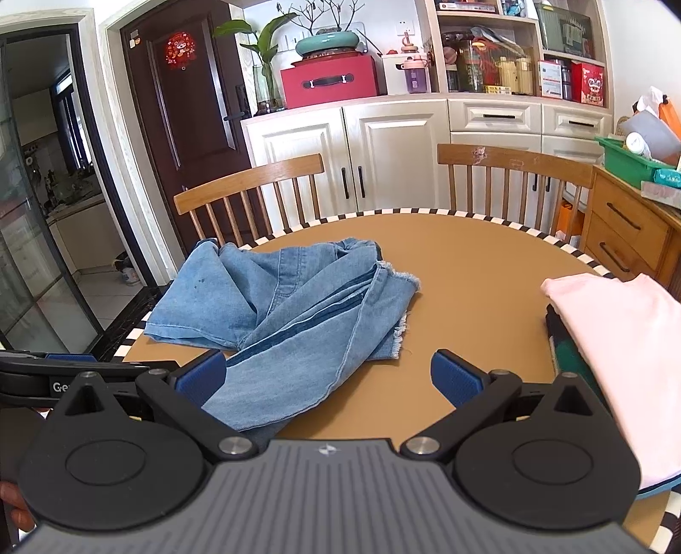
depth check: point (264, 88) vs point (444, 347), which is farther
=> point (264, 88)
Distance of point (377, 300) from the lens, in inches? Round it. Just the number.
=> 16
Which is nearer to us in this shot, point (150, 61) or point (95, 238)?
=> point (150, 61)
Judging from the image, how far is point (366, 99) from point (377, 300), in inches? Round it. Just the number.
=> 40
